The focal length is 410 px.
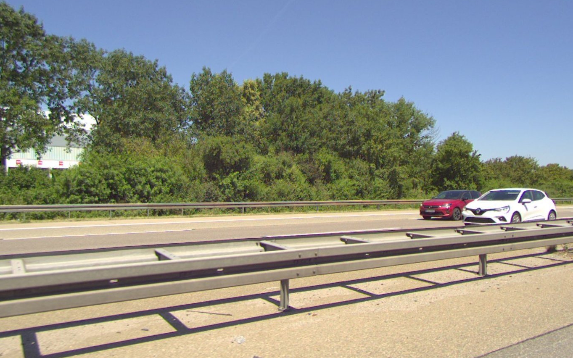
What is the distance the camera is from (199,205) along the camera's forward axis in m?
26.2

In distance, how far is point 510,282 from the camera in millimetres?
6413

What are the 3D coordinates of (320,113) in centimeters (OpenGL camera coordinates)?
(316, 587, -3898)

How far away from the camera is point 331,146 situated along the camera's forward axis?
1494 inches

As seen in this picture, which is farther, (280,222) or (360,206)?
(360,206)

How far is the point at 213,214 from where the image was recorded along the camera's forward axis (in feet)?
70.7

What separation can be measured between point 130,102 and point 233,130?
12.9 meters

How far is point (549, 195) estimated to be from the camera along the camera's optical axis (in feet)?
55.6

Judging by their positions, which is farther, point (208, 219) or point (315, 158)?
point (315, 158)

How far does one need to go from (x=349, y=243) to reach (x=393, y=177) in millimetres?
35362

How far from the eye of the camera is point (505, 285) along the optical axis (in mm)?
6283

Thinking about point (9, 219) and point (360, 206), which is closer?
point (9, 219)

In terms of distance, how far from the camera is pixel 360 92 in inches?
2139

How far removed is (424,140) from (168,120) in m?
36.8

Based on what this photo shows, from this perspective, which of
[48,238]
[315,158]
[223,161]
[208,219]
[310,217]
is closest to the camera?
[48,238]

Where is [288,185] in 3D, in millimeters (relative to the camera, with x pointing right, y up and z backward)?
(78, -467, -30442)

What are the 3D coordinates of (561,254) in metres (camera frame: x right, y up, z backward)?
(5.55, -1.47, -9.06)

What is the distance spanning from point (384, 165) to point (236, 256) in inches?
1383

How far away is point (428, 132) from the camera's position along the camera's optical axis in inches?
2415

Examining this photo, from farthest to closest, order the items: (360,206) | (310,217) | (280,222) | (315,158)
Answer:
(315,158) > (360,206) > (310,217) > (280,222)

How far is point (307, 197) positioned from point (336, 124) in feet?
28.3

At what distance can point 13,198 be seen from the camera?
19858 millimetres

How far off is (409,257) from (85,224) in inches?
539
